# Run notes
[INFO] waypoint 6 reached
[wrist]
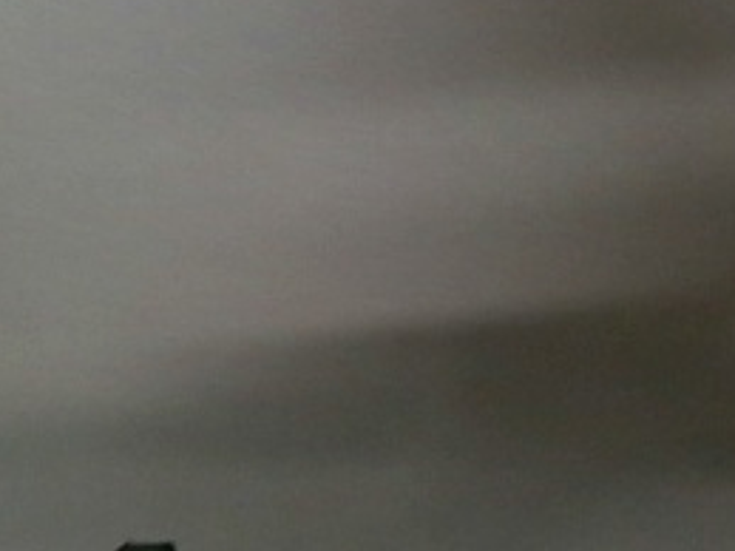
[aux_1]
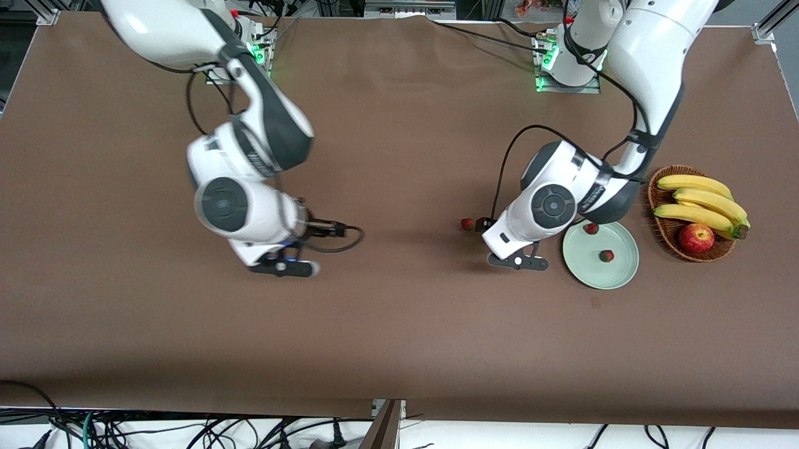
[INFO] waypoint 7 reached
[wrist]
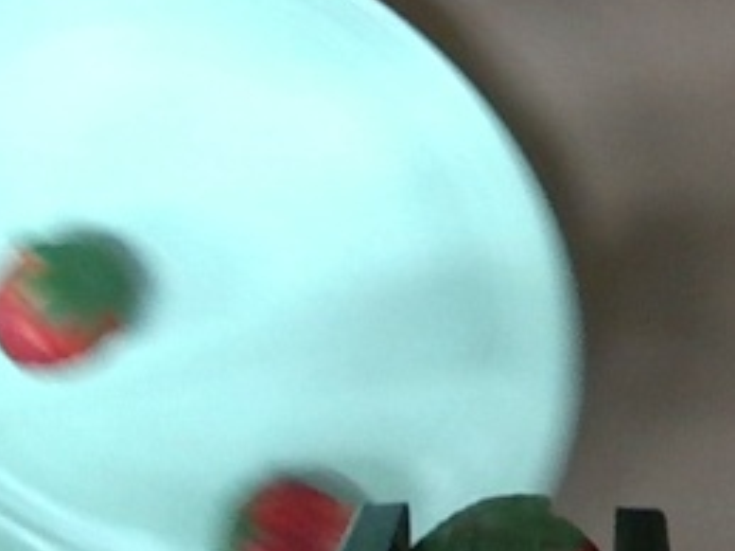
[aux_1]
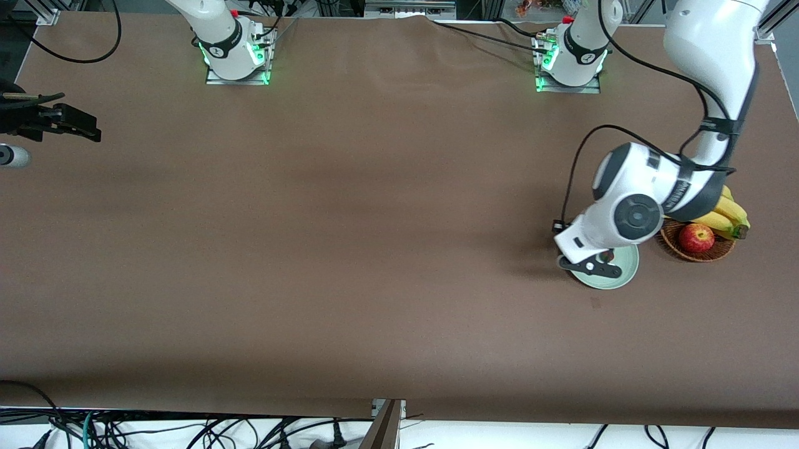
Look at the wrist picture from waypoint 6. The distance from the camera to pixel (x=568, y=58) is 217 millimeters.
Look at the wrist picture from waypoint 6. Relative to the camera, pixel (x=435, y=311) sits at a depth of 244 millimeters.
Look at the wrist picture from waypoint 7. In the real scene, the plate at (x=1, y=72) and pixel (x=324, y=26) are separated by 79 millimeters, point to point.
